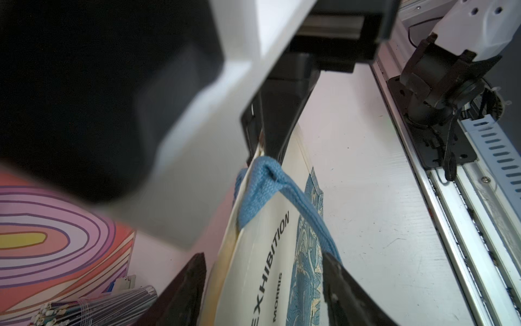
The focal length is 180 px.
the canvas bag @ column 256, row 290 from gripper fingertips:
0.027m
